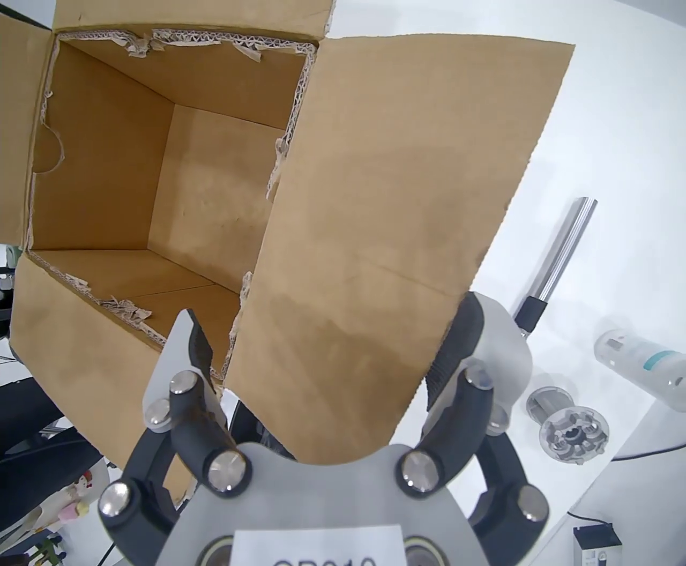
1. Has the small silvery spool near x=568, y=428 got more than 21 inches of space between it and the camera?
no
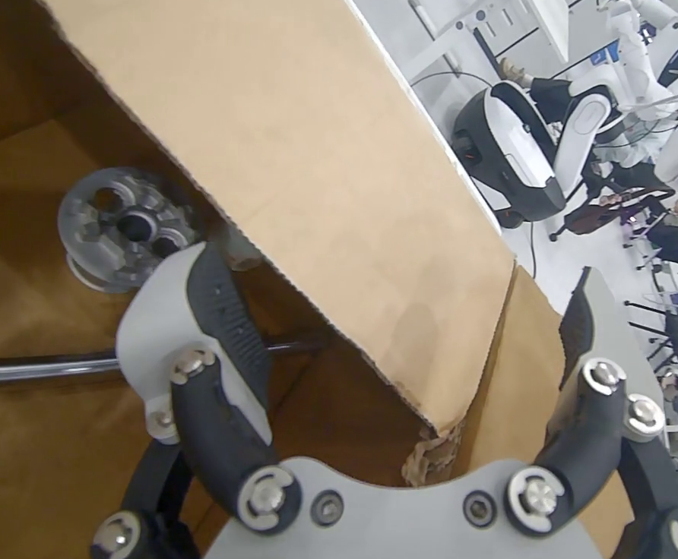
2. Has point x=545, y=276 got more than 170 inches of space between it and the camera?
no
